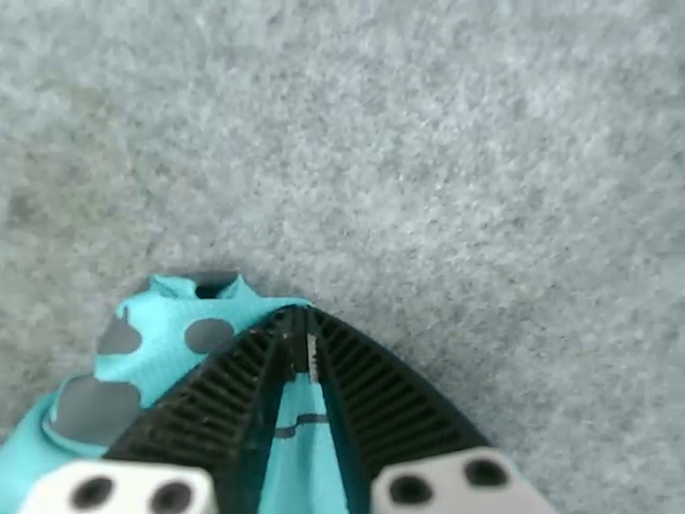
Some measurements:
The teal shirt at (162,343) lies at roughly 0.111 m from the camera.
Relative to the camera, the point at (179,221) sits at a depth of 0.114 m.
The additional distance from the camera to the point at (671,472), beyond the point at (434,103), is 0.031 m.
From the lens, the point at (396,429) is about 0.088 m away.
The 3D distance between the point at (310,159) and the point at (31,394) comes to 0.095 m.
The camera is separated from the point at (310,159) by 0.110 m.
